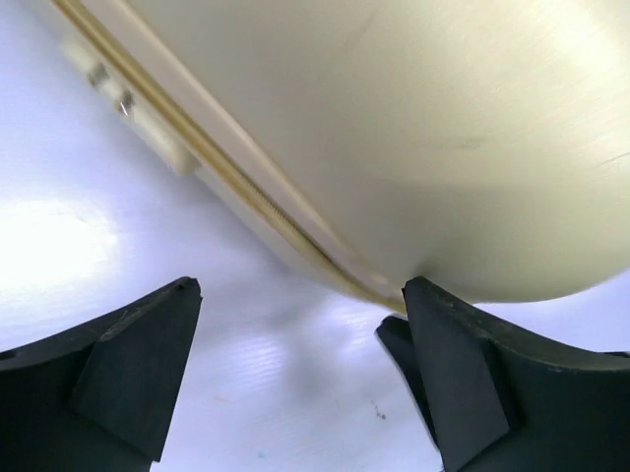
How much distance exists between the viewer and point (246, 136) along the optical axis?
137 mm

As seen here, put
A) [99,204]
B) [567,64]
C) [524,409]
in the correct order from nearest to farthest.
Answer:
[524,409]
[567,64]
[99,204]

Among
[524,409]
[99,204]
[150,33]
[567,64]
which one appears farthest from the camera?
[99,204]

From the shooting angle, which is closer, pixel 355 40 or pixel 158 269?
pixel 355 40

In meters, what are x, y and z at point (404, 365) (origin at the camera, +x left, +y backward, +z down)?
(-0.053, -0.220, 0.071)

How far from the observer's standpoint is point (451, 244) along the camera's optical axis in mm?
128

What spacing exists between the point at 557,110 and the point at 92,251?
0.859ft

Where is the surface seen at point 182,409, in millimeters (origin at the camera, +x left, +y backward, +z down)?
(90, -269, 118)

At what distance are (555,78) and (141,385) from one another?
0.13 metres

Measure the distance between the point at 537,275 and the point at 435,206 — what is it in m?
0.04

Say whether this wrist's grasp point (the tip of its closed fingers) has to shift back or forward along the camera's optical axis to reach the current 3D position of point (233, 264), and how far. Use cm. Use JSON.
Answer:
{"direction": "forward", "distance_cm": 14.2}

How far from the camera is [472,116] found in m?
0.10

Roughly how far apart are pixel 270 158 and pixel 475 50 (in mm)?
75

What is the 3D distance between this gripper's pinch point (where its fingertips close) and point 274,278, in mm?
156

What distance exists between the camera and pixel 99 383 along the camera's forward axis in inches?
3.27

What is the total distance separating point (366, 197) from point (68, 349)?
93 mm

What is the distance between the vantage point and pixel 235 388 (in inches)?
11.24

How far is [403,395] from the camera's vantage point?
13.58 inches

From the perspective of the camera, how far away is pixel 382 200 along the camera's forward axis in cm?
12.7

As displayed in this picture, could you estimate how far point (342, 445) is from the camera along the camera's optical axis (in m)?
0.32

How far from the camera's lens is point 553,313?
435 mm

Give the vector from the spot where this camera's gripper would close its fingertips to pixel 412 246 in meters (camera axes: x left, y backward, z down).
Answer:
(-0.042, 0.012, -0.015)

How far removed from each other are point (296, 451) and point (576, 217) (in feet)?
0.90

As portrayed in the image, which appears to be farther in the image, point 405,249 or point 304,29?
point 405,249

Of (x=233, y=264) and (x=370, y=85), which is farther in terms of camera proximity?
(x=233, y=264)

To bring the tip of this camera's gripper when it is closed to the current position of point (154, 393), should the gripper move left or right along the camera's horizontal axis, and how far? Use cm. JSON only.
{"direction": "left", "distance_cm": 3.9}

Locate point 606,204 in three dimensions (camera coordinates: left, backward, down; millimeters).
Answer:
(-80, -103, -10)
